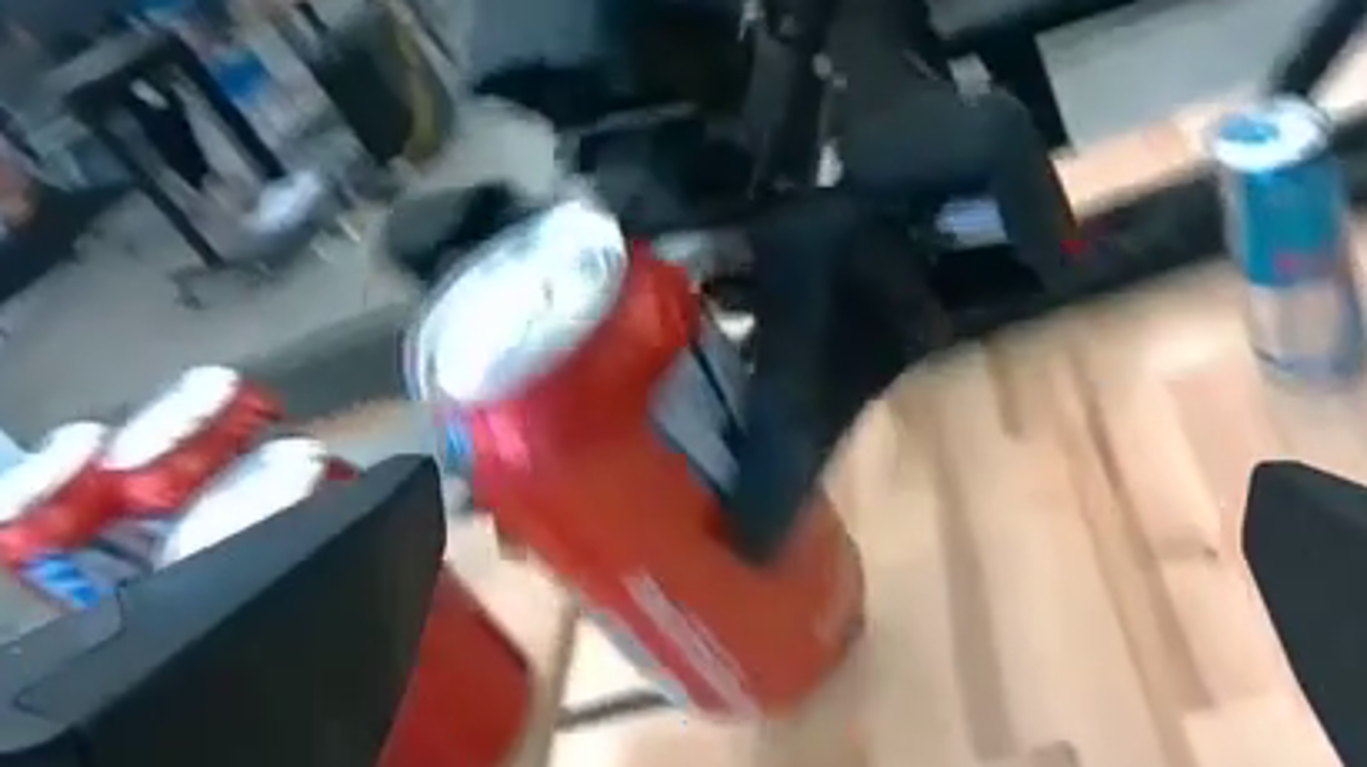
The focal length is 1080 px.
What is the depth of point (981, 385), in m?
0.64
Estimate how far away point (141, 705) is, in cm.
6.2
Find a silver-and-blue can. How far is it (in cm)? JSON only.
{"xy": [1268, 145], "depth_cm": 47.5}
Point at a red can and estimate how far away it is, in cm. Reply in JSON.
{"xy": [575, 361], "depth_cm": 21.3}
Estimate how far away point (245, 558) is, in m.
0.08
